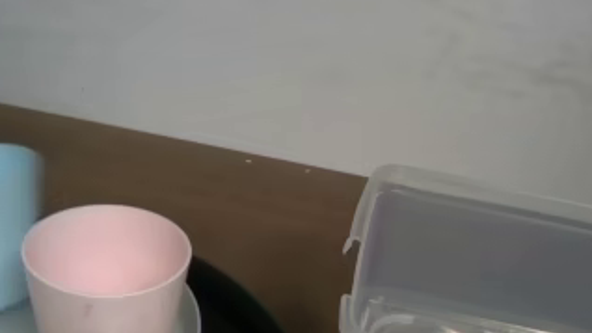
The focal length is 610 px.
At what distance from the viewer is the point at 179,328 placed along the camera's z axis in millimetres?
315

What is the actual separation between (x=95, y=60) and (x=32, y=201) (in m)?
0.346

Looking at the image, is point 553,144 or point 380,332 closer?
point 380,332

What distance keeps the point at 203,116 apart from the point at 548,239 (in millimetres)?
380

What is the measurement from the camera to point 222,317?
37.4 cm

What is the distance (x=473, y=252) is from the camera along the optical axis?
0.392 m

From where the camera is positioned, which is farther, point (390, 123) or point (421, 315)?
point (390, 123)

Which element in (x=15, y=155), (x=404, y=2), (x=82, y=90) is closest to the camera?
(x=15, y=155)

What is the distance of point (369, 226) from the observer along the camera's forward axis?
32.2cm

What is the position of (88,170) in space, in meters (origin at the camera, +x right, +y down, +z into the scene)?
(-0.191, 0.004, 0.560)

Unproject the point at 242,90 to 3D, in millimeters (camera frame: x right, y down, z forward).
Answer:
(-53, -76, 622)

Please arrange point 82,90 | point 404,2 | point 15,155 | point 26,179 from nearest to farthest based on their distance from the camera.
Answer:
point 26,179
point 15,155
point 404,2
point 82,90

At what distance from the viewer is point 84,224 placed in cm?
30.5

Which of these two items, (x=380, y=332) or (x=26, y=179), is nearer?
(x=26, y=179)

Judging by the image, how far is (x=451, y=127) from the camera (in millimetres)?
598

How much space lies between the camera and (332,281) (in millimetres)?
445

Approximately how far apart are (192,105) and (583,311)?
1.375ft

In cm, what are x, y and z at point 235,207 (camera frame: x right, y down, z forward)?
(-5.3, 3.7, 53.4)

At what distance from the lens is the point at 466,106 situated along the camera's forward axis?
588 millimetres

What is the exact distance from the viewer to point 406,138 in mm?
611

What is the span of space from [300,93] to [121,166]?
18.8 cm

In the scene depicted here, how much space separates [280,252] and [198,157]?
186 millimetres

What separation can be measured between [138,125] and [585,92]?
44.6cm
